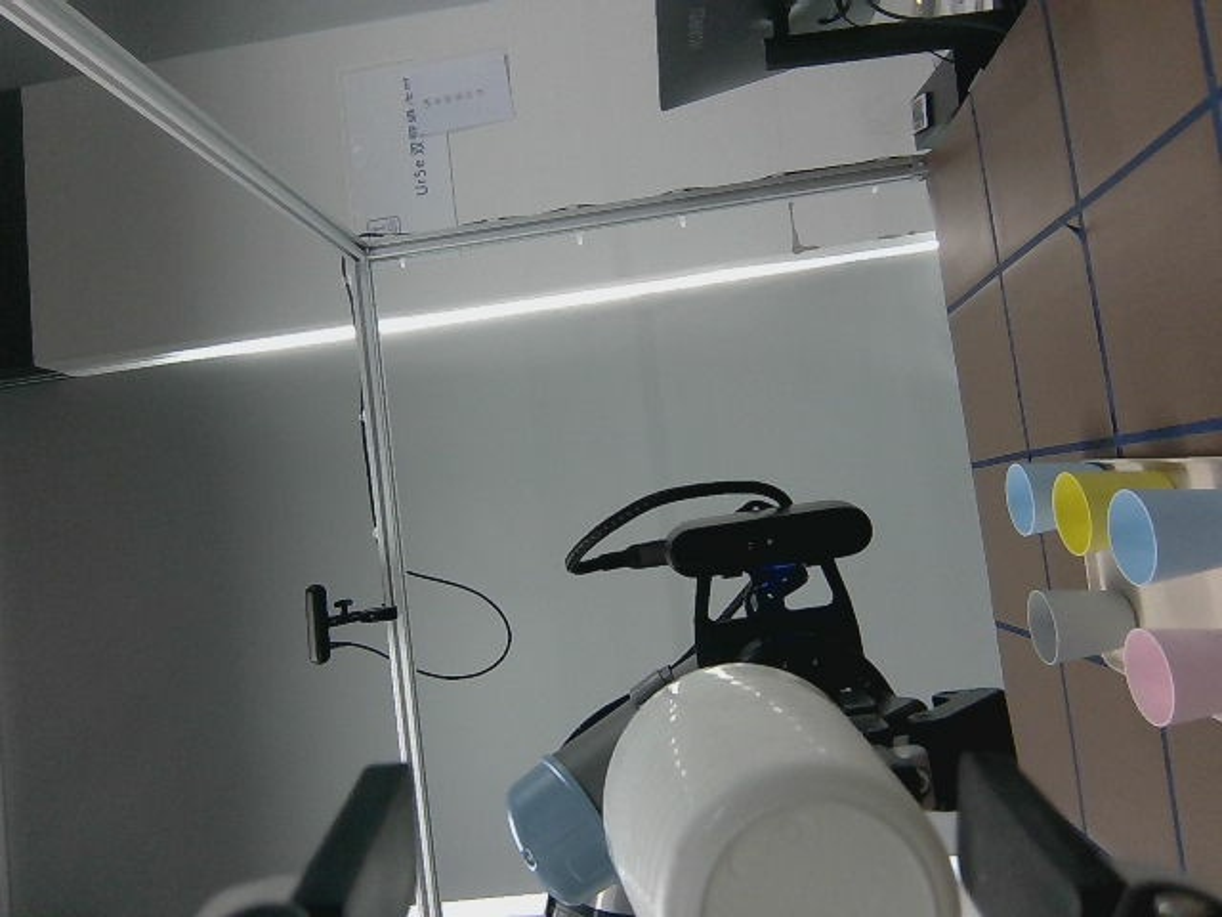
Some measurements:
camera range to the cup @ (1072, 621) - 34.5 inches
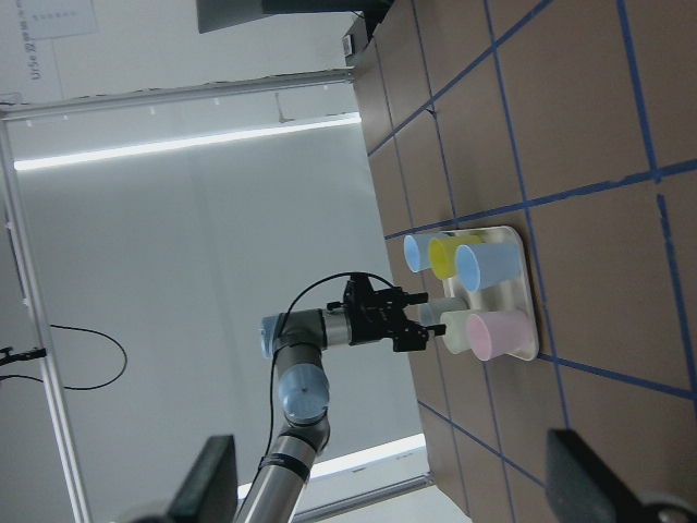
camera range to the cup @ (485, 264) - 30.3 inches
